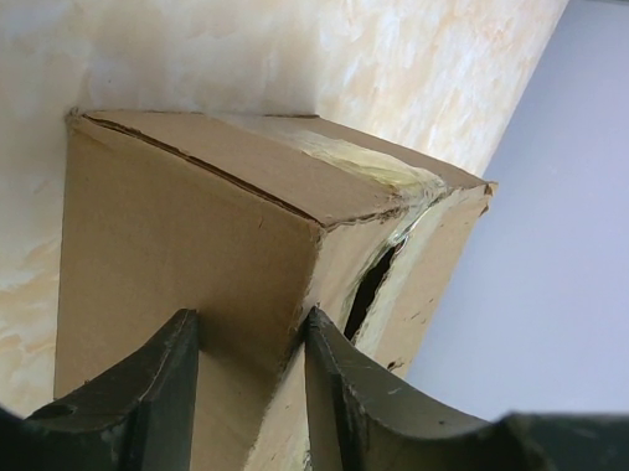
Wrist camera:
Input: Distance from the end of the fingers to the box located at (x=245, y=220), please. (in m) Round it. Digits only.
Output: 0.04
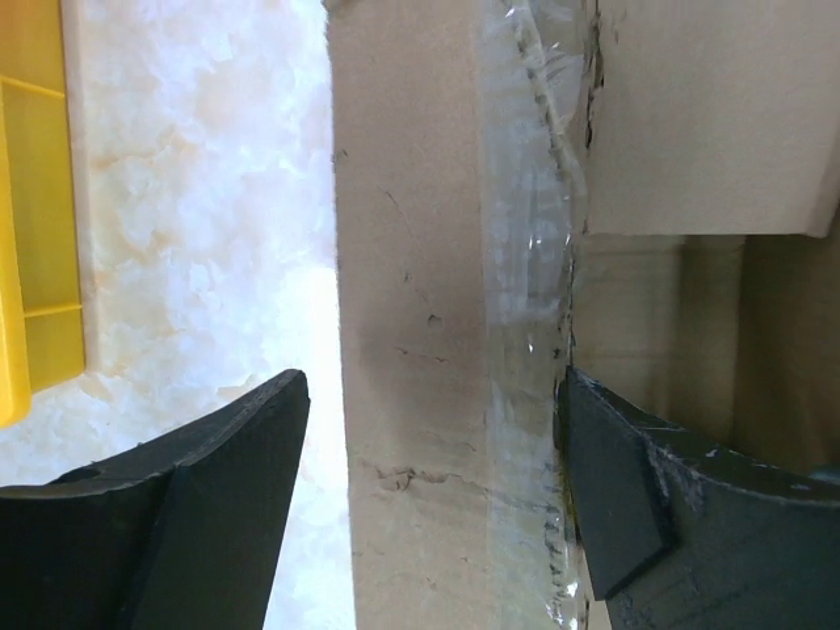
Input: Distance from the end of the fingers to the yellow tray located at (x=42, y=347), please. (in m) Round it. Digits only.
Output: 0.27
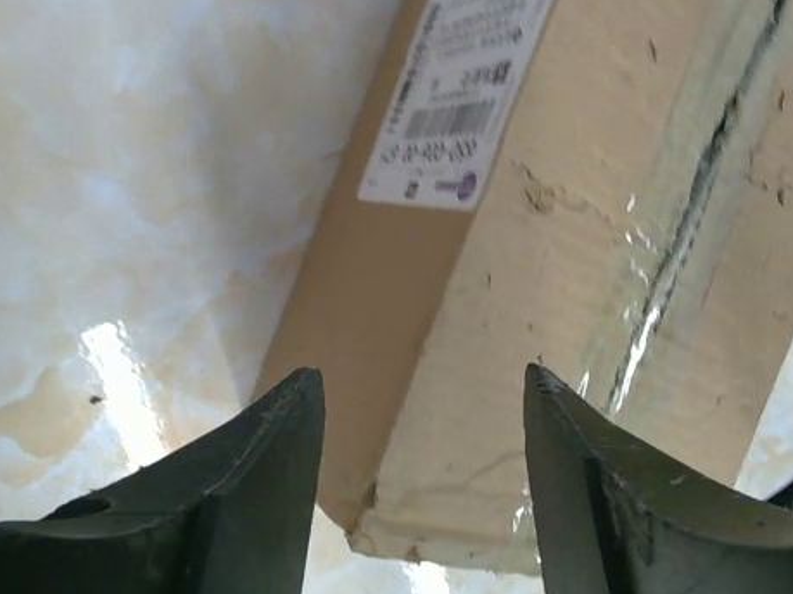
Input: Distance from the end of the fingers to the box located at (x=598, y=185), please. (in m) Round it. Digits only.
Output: 0.09
